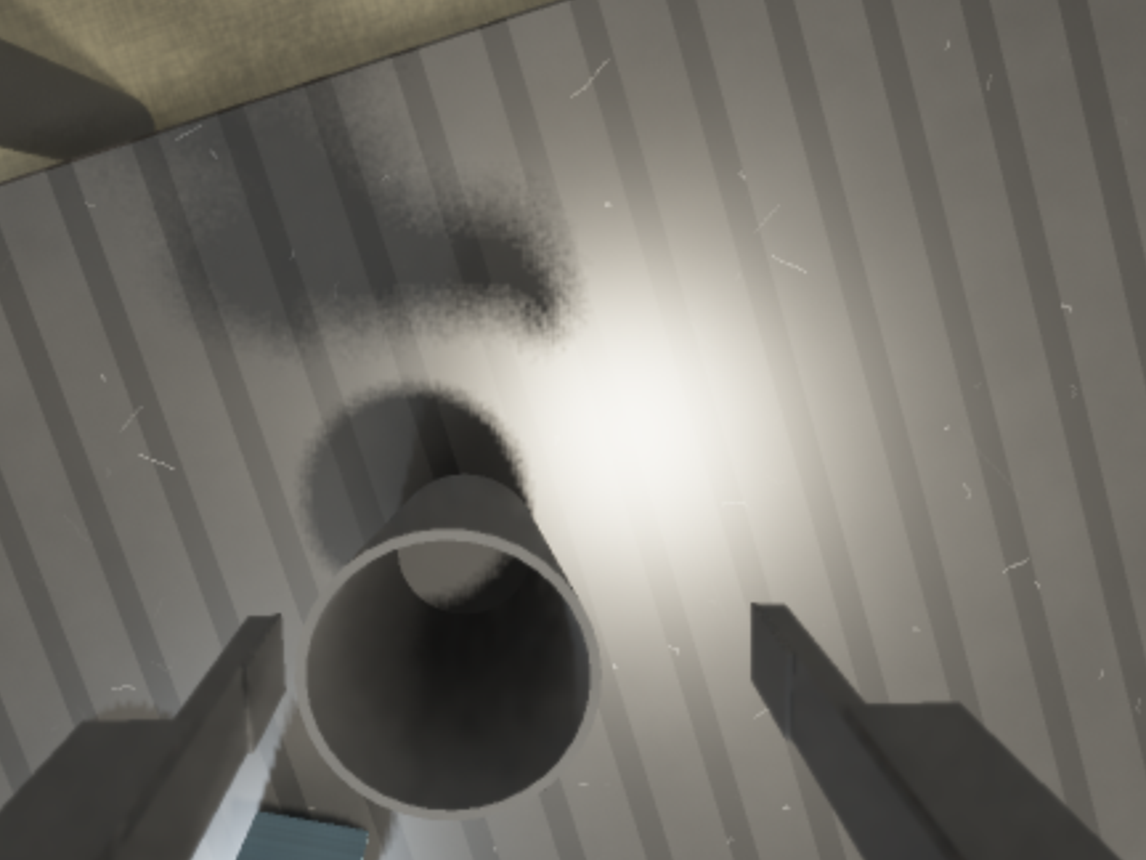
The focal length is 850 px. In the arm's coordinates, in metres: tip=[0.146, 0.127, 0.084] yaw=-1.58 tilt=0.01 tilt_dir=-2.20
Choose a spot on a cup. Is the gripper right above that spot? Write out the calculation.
Cup: at (449, 659)
Going straight down, the gripper lands at: (508, 432)
Gap right in the image ~ -0.023 m
Gap up in the image ~ -0.074 m
Image right, in the arm's axes = (cos(yaw), sin(yaw)) = (cos(-1.58), sin(-1.58)) = (-0.009, -1.000)
Image up, in the arm's axes = (-sin(yaw), cos(yaw)) = (1.000, -0.009)
Move = gap right * image right + gap up * image up = -0.023 * (-0.009, -1.000) + (-0.074) * (1.000, -0.009) = (-0.074, 0.024) m
Target = tip + move = (0.146, 0.127) + (-0.074, 0.024) = (0.072, 0.151) m
Distance to move = sqrt((-0.074)**2 + 0.024**2) = 0.078 m
Lined up (within 0.02 m)? 0.078 >= 0.02, so no
